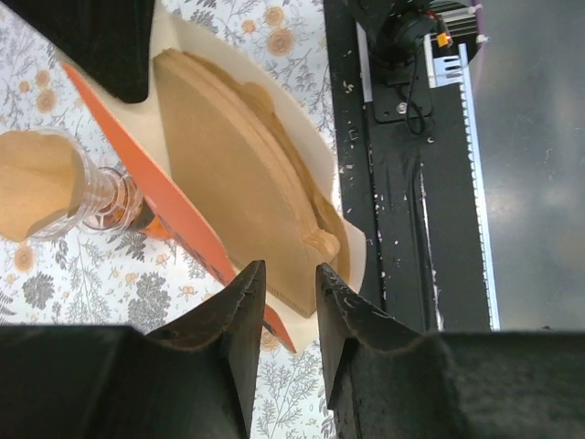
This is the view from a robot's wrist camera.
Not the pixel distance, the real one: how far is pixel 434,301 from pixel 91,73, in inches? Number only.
16.3
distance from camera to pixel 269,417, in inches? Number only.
18.6
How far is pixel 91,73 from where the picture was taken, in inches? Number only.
5.9
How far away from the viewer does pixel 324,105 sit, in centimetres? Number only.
48.0
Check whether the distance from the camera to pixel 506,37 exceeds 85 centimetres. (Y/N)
N.
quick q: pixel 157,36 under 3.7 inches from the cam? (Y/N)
N.
